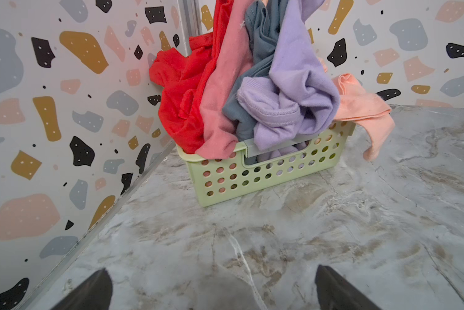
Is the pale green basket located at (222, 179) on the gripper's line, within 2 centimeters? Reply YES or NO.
NO
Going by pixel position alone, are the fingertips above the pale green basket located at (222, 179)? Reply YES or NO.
NO.
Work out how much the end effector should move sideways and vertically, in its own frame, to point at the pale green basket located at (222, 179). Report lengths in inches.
To line the gripper up with the pale green basket located at (222, 179) in its own frame, it should move 0.5 inches to the right and 1.3 inches down.
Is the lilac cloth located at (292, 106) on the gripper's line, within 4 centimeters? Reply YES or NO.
NO
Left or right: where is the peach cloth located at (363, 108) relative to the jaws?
Hmm, right.
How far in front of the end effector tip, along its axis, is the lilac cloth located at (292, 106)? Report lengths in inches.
Approximately 3.9 inches.
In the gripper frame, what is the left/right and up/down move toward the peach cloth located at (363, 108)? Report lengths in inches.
The sideways and vertical offset from the gripper's axis to the peach cloth located at (363, 108) is 5.6 inches to the right and 1.7 inches up.
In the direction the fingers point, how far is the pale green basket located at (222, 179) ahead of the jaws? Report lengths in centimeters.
Approximately 14.1 centimeters.
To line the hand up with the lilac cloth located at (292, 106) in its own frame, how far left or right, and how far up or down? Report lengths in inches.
The sideways and vertical offset from the gripper's axis to the lilac cloth located at (292, 106) is 2.5 inches to the right and 2.1 inches up.
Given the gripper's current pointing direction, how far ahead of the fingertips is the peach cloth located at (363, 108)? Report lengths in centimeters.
The peach cloth located at (363, 108) is 13.0 centimeters ahead.
